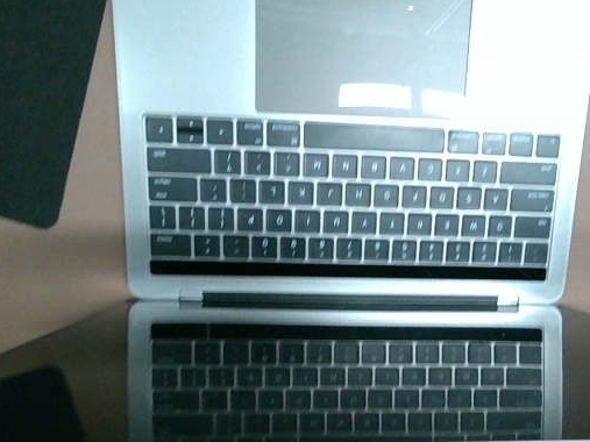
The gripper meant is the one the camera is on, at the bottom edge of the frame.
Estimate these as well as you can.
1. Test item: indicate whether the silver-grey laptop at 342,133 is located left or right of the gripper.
right
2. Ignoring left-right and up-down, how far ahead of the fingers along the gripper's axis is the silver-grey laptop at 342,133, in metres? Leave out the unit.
0.137
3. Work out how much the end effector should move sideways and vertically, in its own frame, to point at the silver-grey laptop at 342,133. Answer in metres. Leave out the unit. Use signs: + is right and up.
0.010, 0.127
